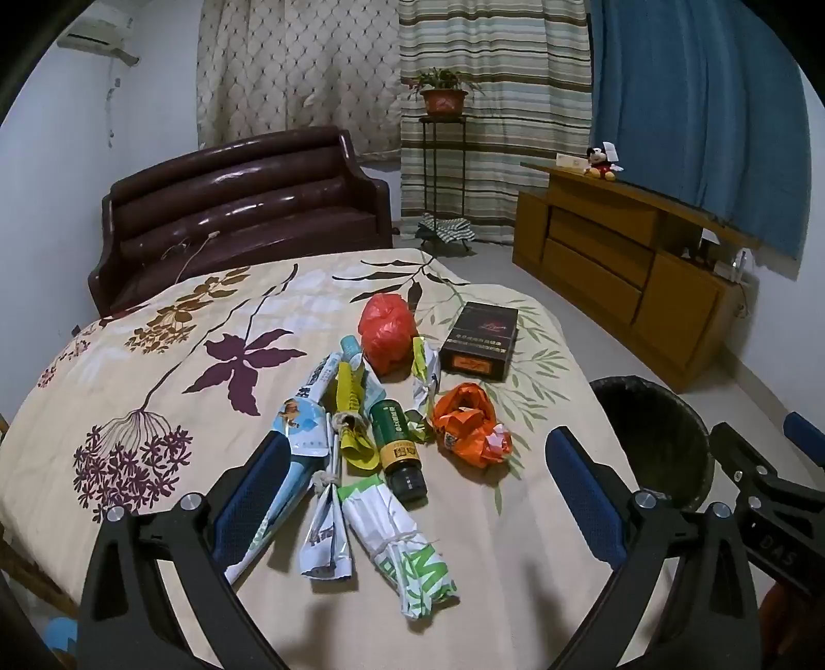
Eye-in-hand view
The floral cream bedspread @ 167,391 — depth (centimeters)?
About 24.0cm from the camera.
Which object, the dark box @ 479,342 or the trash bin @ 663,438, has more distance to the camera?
The trash bin, it's more distant.
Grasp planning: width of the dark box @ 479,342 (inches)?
roughly 2.3in
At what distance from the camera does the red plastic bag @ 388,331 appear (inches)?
Looks like 10.1in.
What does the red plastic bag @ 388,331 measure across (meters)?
roughly 0.050m
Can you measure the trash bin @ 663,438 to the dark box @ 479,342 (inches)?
About 14.4in apart.
